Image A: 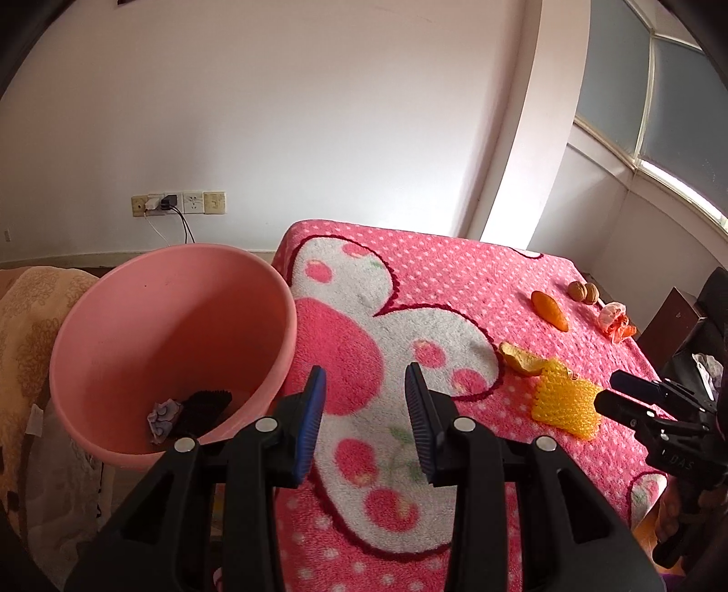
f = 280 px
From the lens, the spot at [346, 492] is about 13.0 centimetres away.
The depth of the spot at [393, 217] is 105.0 centimetres.
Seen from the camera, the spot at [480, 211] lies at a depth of 102.3 centimetres.
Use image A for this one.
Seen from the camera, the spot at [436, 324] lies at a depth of 26.4 centimetres.
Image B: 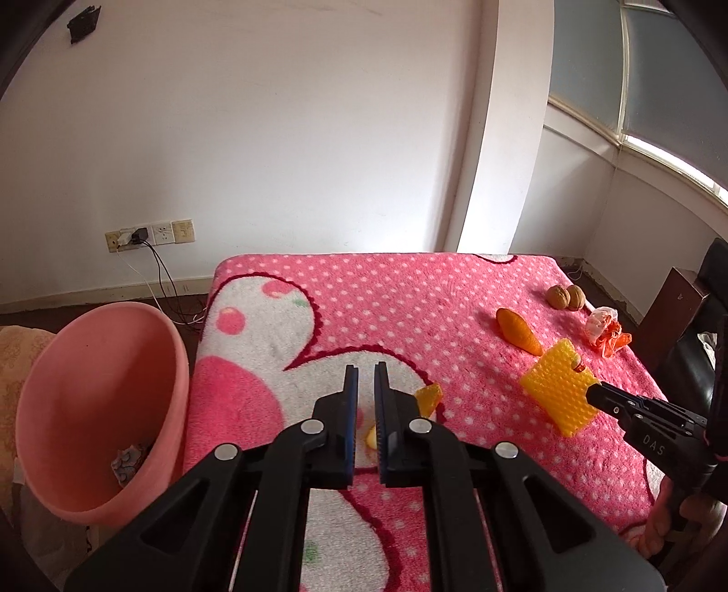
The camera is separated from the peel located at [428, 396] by 19.0 centimetres.
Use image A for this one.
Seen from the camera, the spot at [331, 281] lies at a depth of 27.5 centimetres.
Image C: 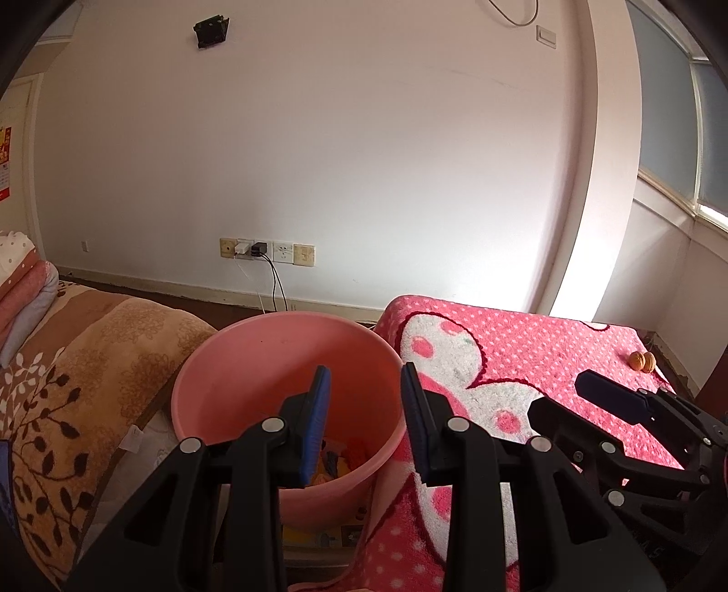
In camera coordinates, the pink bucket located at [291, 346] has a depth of 33.8 centimetres.
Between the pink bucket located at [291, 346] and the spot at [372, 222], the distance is 74.4 centimetres.
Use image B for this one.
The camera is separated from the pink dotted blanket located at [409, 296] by 31.0 centimetres.
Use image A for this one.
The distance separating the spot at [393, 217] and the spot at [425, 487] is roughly 101.0 centimetres.
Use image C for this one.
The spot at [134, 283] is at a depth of 122.5 centimetres.
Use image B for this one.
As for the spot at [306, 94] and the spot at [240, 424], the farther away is the spot at [306, 94].
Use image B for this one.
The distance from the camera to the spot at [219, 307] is 24.7 centimetres.
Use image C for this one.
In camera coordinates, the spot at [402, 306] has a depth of 39.0 centimetres.
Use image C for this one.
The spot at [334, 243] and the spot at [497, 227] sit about 62.2 centimetres from each other.
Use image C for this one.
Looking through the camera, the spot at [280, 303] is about 118.4 centimetres away.
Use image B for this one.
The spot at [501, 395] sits 21.5 centimetres from the camera.
